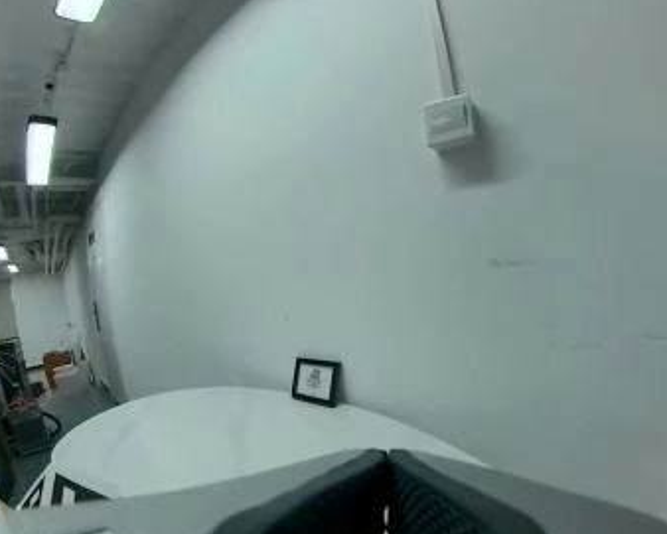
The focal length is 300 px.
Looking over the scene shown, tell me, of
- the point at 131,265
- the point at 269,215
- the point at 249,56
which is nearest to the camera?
the point at 269,215

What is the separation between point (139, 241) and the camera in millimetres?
1699

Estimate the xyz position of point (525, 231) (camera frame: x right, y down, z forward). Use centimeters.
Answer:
(32.7, -6.9, 44.7)

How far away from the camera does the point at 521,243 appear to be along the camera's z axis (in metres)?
0.45

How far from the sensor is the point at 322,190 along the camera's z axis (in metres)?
0.74

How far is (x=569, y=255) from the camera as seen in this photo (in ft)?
1.31

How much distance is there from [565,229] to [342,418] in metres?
0.60

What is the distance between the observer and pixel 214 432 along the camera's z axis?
0.64 meters

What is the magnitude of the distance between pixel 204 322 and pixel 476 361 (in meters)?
1.03

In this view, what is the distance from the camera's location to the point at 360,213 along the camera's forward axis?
669 millimetres

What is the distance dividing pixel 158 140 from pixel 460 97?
5.217 ft

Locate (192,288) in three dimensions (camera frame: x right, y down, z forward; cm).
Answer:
(-59.1, 8.1, 122.4)

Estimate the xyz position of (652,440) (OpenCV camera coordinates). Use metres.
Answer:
(0.533, 0.288, 0.275)

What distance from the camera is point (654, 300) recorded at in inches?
11.97

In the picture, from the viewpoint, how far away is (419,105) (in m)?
0.57

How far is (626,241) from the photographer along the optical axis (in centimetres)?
33.7

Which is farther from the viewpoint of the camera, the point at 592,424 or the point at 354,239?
the point at 354,239

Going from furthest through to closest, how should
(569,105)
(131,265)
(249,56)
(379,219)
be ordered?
(131,265) > (249,56) > (379,219) > (569,105)

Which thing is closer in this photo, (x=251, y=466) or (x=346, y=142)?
(x=251, y=466)

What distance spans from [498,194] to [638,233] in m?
0.25

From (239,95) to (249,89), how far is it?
0.06 meters

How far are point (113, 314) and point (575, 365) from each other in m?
3.01

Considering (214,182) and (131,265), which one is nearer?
(214,182)
